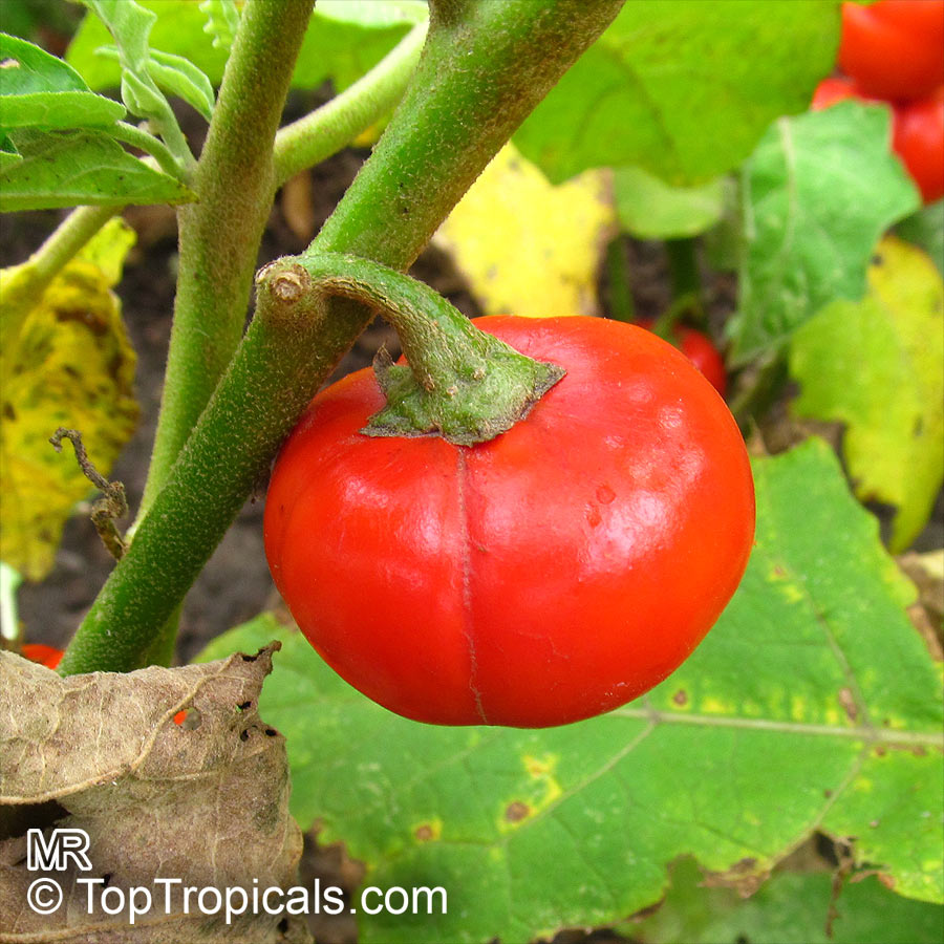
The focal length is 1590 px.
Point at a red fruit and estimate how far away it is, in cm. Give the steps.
Pixel: (516, 535)
Edges: (285, 598), (747, 476)
Apparent span = sqrt((747 - 285)^2 + (598 - 476)^2) = 478 px
Physical span ≈ 4.6 cm
Depth = focal length * physical span / apparent span = 1590 * 4.6 / 478 = 15.3 cm
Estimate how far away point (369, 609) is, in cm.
15.2
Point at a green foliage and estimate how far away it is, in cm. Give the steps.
Pixel: (813, 217)
Edges: (744, 360), (865, 106)
Apparent span = sqrt((865 - 744)^2 + (360 - 106)^2) = 281 px
Physical span ≈ 5.6 cm
Depth = focal length * physical span / apparent span = 1590 * 5.6 / 281 = 31.7 cm
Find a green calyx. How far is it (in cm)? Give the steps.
Pixel: (436, 358)
Edges: (306, 255), (512, 425)
Apparent span = sqrt((512 - 306)^2 + (425 - 255)^2) = 267 px
Physical span ≈ 2.6 cm
Depth = focal length * physical span / apparent span = 1590 * 2.6 / 267 = 15.5 cm
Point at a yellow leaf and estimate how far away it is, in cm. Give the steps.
Pixel: (531, 239)
Edges: (453, 210), (598, 262)
Apparent span = sqrt((598 - 453)^2 + (262 - 210)^2) = 154 px
Physical span ≈ 3.4 cm
Depth = focal length * physical span / apparent span = 1590 * 3.4 / 154 = 35.1 cm
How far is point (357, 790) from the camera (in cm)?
23.7
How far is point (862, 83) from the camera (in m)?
0.348
